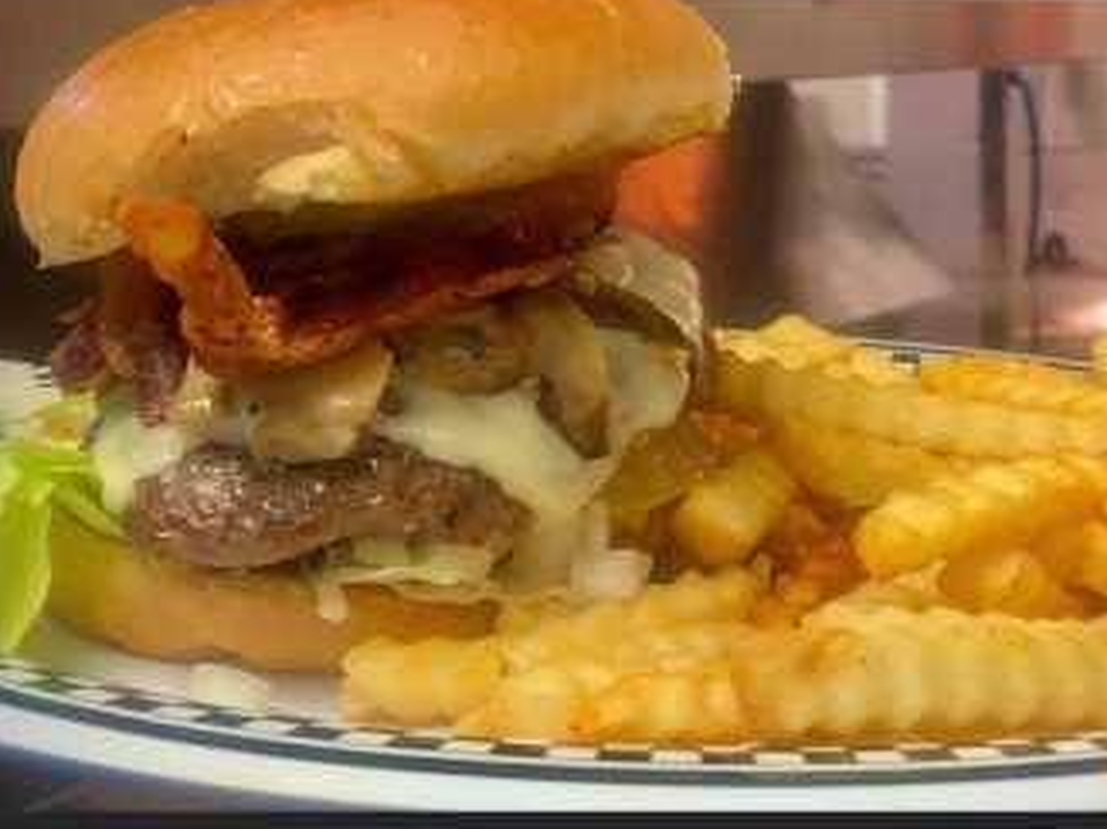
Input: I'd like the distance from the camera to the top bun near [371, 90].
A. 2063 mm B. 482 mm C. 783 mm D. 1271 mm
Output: B
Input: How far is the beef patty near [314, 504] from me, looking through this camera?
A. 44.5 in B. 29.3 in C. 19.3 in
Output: C
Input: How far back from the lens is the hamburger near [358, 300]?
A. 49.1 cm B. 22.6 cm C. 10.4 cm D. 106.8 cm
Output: A
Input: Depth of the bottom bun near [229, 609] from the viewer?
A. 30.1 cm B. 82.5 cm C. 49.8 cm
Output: C
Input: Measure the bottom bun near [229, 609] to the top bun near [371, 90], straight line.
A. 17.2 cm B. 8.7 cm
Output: B
